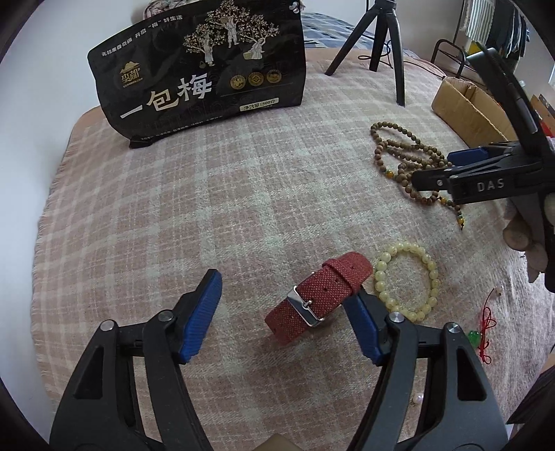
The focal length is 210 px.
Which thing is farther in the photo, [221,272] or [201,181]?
[201,181]

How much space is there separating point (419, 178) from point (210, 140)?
21.1 cm

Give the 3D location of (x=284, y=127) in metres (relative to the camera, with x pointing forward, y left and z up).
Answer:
(0.216, -0.007, 0.098)

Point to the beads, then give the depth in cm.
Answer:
(402, 152), 19.4 cm

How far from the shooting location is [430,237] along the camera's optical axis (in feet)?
0.490

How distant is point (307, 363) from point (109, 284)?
170mm

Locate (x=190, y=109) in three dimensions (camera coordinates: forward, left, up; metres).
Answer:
(0.205, 0.099, 0.123)

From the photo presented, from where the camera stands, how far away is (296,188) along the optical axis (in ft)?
0.577

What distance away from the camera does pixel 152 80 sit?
16.2 centimetres

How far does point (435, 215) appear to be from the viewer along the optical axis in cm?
15.8

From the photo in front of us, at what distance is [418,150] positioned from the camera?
7.82 inches

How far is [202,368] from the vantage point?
11.1 centimetres

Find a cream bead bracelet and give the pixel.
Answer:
[406, 281]

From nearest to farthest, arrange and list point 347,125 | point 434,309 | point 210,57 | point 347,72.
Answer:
point 434,309 → point 210,57 → point 347,125 → point 347,72

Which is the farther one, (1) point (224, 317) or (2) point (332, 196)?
(2) point (332, 196)

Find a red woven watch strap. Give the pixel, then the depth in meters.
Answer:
(319, 298), 0.087 meters

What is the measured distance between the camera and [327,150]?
0.197m

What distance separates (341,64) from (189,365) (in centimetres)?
47.9

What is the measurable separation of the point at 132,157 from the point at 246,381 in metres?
0.257

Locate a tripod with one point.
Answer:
[379, 43]

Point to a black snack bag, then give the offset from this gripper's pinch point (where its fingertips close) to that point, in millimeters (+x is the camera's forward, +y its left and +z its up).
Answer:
(201, 69), offset (44, 81, 192)

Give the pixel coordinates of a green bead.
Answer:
[475, 339]

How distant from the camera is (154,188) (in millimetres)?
182
